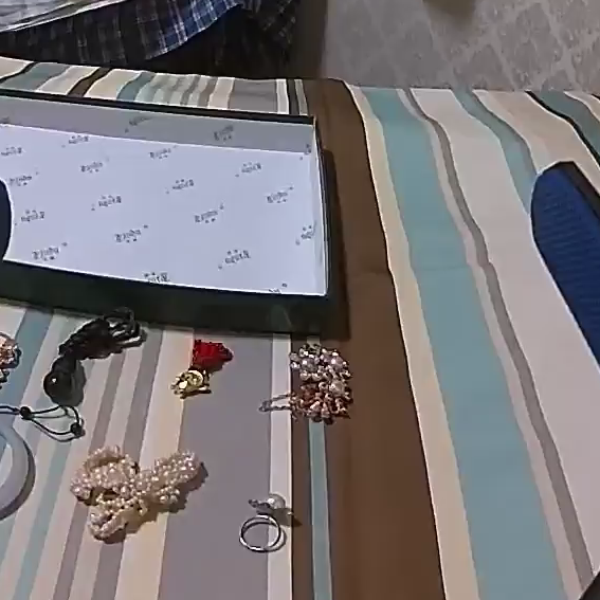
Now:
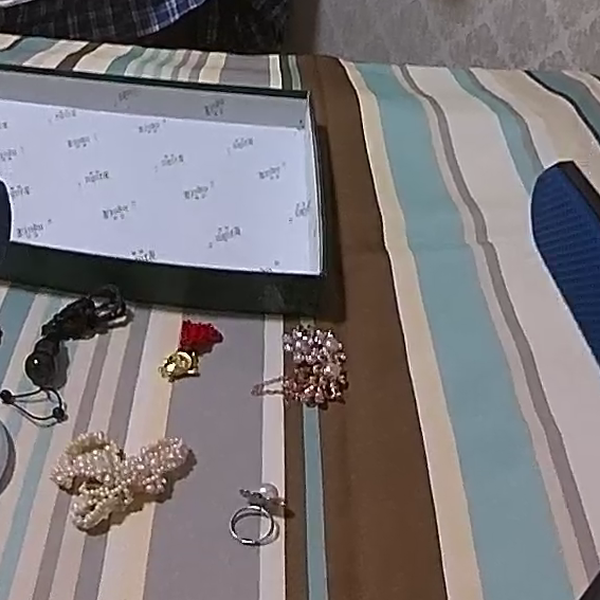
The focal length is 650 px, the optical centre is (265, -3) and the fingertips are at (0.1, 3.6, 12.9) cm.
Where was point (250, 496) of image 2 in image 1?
[258, 506]
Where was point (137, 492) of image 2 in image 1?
[151, 503]
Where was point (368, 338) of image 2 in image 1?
[372, 356]
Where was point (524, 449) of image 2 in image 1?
[521, 463]
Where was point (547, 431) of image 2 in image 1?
[544, 446]
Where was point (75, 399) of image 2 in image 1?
[92, 415]
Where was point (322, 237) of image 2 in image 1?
[327, 259]
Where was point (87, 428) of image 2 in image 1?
[103, 442]
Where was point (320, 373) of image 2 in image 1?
[325, 389]
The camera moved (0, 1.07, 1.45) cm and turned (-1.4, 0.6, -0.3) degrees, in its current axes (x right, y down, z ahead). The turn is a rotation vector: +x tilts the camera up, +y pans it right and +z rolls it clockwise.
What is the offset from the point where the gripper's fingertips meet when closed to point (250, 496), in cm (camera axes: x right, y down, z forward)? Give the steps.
In image 1: (258, 506)
Lens distortion: too large to triangulate
Depth ≈ 22.6 cm
Right of the camera ≈ -0.7 cm
Down from the camera ≈ 22.3 cm
From the fingertips = (right, down, depth) - fingertips = (-0.7, 22.3, 22.6) - (0.1, 3.6, 12.9) = (-0.8, 18.7, 9.7) cm
If I closed now, would that point be between the fingertips? no
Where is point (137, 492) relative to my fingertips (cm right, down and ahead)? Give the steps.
In image 1: (151, 503)
Lens distortion: too large to triangulate
Depth ≈ 22.0 cm
Right of the camera ≈ -5.7 cm
Down from the camera ≈ 21.8 cm
From the fingertips = (right, down, depth) - fingertips = (-5.7, 21.8, 22.0) - (0.1, 3.6, 12.9) = (-5.8, 18.2, 9.1) cm
If I closed now, would that point be between the fingertips? no
